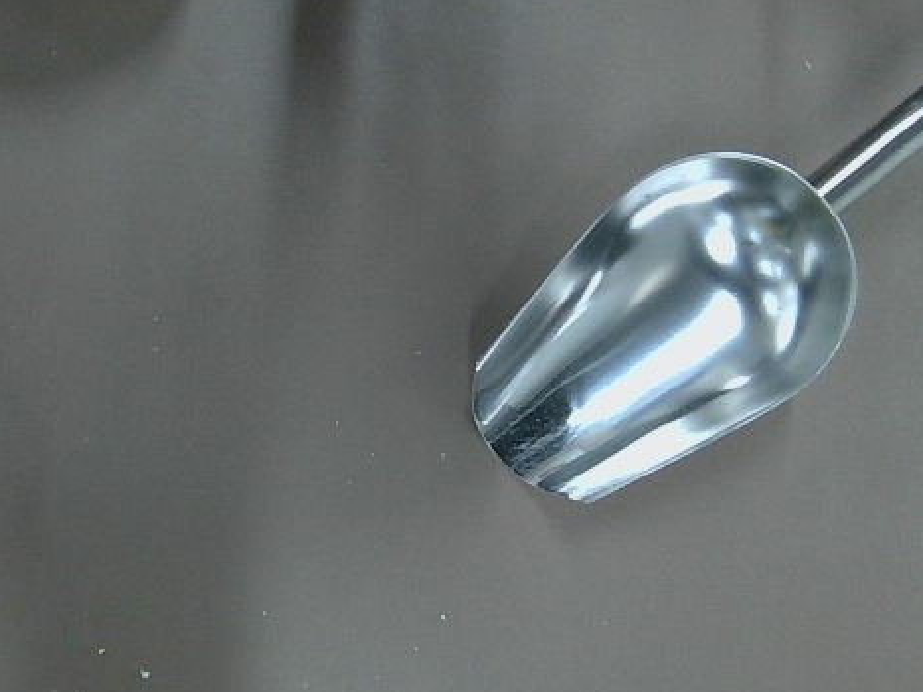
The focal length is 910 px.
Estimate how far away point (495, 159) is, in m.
0.372
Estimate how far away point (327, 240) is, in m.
0.367
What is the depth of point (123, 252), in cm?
36.3
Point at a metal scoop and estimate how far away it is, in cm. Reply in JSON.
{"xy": [671, 325], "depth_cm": 34.6}
